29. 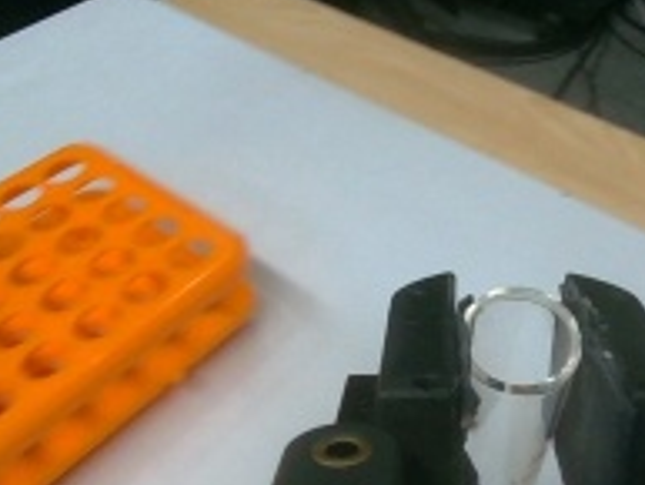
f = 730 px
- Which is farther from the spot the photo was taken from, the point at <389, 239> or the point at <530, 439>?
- the point at <389, 239>
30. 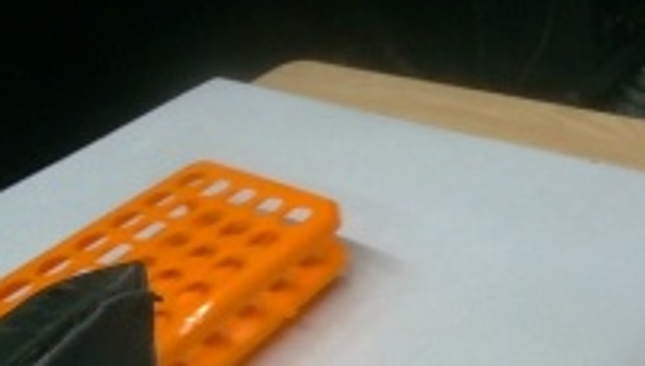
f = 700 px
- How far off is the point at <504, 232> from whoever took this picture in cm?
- 38.7 cm
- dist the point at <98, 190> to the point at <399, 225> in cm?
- 25.1 cm
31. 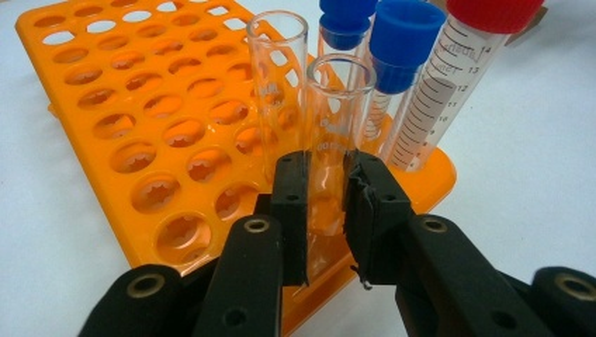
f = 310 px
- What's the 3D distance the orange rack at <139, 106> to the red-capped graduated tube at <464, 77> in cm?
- 13.4 cm
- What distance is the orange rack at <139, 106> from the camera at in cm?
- 14.2 cm
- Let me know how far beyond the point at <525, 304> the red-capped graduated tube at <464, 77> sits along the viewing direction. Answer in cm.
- 3.8 cm
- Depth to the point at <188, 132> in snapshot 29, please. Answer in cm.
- 45.7 cm
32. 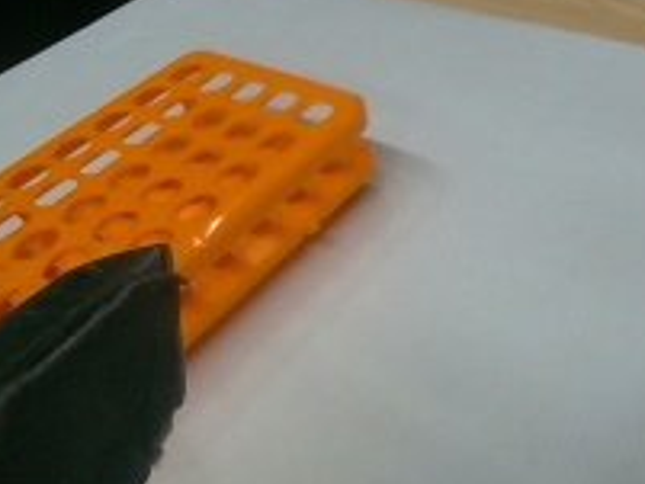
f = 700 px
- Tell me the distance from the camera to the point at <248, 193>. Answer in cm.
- 27.8 cm
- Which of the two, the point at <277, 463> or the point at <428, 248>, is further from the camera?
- the point at <428, 248>
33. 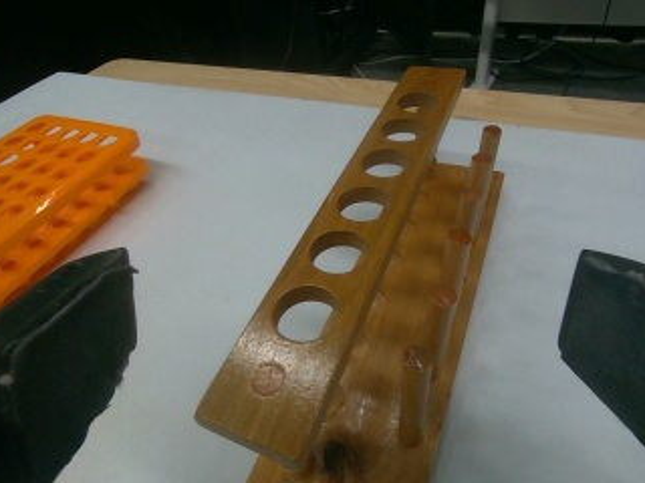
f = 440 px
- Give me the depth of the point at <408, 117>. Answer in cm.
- 23.0 cm
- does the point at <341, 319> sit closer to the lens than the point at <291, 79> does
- yep
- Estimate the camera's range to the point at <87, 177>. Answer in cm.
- 30.6 cm
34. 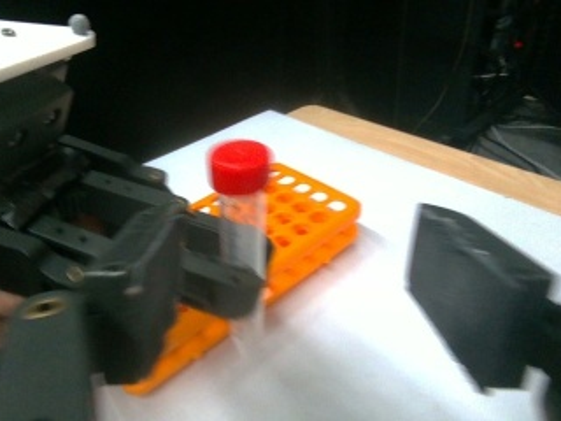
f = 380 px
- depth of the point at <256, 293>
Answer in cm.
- 14.4 cm
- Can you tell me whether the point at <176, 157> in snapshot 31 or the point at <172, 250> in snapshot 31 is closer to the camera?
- the point at <172, 250> in snapshot 31
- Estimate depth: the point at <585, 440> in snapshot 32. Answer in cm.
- 21.6 cm
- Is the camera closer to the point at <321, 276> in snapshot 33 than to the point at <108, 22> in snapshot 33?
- yep
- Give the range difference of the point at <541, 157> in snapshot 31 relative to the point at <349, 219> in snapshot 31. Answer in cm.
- 10.2 cm
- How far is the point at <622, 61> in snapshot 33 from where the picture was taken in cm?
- 171.7 cm
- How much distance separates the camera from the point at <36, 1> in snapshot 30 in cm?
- 111.1 cm
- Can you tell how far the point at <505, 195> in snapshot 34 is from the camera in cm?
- 44.6 cm
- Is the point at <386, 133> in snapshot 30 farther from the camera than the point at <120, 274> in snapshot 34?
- yep
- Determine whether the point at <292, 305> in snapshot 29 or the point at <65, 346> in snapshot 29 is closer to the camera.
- the point at <65, 346> in snapshot 29
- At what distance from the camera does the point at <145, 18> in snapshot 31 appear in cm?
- 19.2 cm
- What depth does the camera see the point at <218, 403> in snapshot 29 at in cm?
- 31.2 cm
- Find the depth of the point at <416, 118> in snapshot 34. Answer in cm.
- 156.8 cm
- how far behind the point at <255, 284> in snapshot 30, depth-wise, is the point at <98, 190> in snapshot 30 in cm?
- 22.0 cm
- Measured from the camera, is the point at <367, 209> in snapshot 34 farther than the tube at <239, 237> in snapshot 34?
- yep
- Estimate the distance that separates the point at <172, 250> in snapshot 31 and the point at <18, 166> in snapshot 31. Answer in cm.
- 14.7 cm
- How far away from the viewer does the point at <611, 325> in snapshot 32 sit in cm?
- 24.4 cm
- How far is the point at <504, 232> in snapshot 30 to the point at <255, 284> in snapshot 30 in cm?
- 14.7 cm
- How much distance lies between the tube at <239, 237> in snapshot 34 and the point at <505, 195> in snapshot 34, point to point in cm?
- 41.1 cm
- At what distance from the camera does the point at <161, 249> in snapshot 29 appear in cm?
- 31.3 cm
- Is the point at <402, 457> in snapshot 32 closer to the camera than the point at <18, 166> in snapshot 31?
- nope
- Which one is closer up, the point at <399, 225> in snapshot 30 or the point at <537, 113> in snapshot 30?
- the point at <399, 225> in snapshot 30
